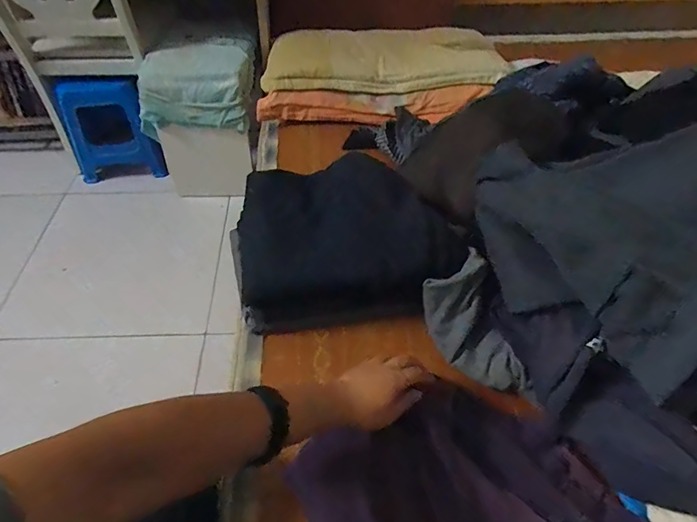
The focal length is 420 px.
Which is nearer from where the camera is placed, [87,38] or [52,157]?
[87,38]

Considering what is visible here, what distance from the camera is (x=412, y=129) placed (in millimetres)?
1140

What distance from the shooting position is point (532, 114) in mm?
917

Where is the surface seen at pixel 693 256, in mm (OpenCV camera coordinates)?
(430, -5, 565)

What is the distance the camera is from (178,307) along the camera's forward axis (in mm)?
1469

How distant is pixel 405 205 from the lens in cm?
75.6

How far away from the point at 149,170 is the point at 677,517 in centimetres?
164.7

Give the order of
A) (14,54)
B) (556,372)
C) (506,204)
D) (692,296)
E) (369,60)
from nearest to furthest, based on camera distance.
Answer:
(692,296) → (556,372) → (506,204) → (369,60) → (14,54)

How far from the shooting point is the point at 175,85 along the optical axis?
1142 millimetres

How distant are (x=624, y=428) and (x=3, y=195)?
6.323 feet

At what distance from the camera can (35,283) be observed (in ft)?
4.309

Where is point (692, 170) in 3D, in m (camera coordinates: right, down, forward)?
(0.472, -0.125, 0.622)

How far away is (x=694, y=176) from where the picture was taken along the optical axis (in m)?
0.618

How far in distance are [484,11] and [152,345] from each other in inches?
63.41

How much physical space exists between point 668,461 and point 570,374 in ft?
0.507

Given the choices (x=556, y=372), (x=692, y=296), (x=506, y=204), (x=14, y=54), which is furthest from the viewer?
(x=14, y=54)

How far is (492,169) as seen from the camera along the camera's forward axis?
27.93 inches

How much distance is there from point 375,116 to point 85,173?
108.0 cm

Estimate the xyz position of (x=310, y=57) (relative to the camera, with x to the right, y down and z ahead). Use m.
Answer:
(-0.114, -0.592, 1.203)

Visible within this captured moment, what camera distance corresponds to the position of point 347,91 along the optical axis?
3.953ft

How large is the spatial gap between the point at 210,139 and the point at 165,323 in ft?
2.311

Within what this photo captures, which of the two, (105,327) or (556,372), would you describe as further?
(105,327)
